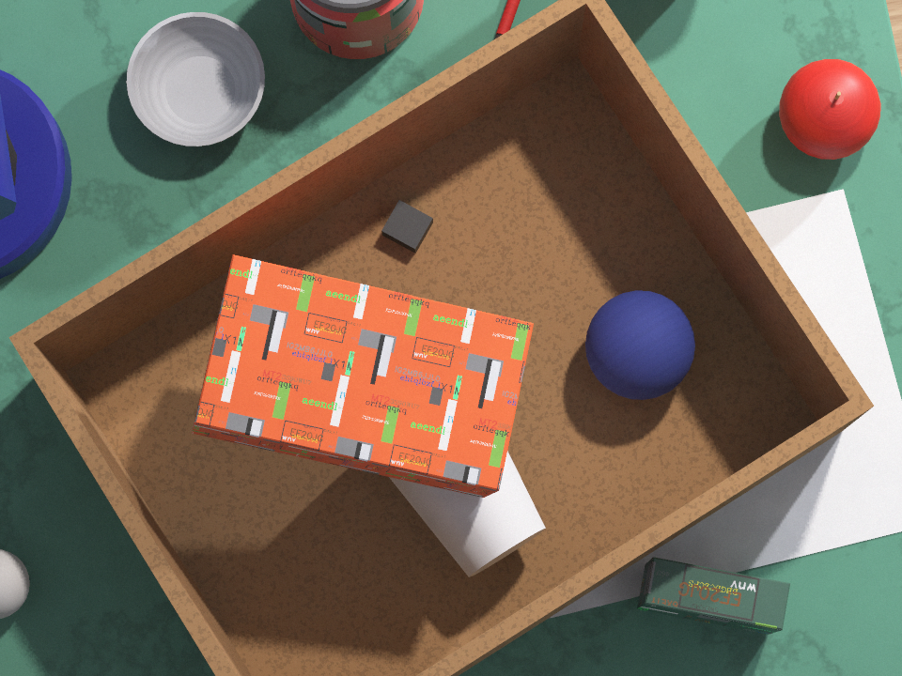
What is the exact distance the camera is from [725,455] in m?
1.545

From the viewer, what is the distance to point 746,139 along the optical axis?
1.580 meters

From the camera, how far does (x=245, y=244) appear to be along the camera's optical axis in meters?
1.525

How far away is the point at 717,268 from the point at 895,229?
0.116 meters

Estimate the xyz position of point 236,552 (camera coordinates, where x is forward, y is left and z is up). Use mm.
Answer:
(1537, 132, -132)

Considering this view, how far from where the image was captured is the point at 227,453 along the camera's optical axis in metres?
1.547

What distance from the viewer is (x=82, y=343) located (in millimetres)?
1511

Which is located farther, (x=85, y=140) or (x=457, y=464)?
(x=85, y=140)

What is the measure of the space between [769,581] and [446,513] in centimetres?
19.4

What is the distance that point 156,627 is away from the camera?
1.534 m

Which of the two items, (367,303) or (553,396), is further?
(553,396)

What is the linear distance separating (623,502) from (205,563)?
0.261 m

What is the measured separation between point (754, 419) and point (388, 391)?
266mm

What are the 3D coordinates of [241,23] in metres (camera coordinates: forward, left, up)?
(1.593, 0.134, 0.201)

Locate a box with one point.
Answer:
[713, 596]

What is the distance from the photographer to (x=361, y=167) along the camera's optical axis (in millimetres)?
1517

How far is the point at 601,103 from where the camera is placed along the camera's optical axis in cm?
158.0
